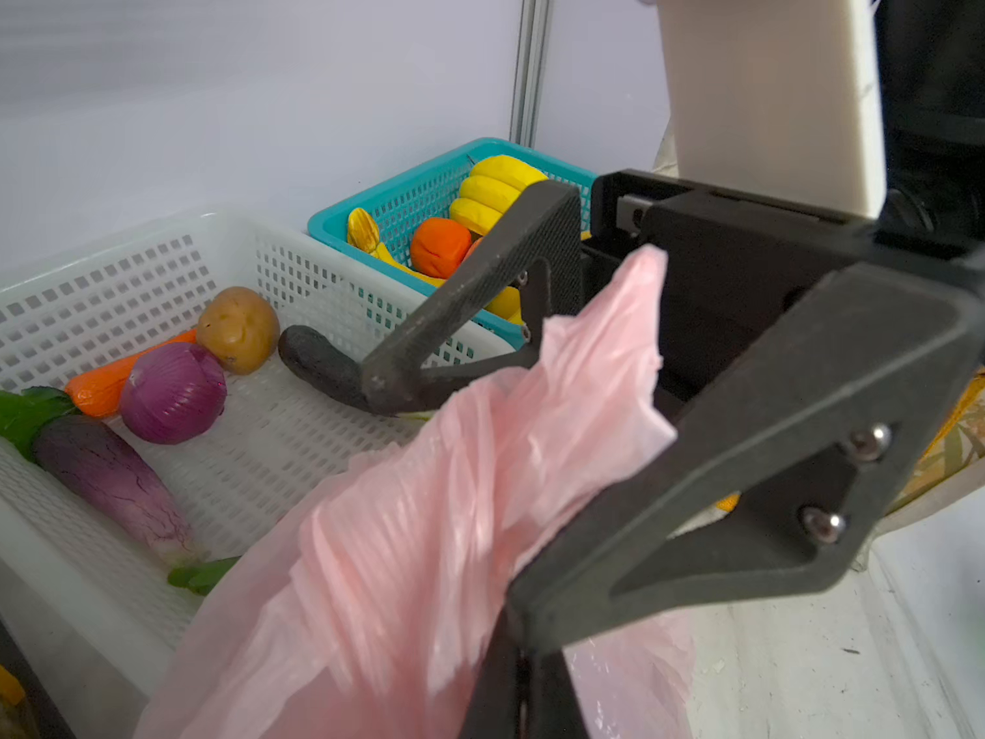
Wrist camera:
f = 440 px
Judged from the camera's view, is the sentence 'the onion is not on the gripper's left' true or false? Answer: False
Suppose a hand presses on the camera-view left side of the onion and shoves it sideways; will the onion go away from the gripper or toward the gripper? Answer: Toward the gripper
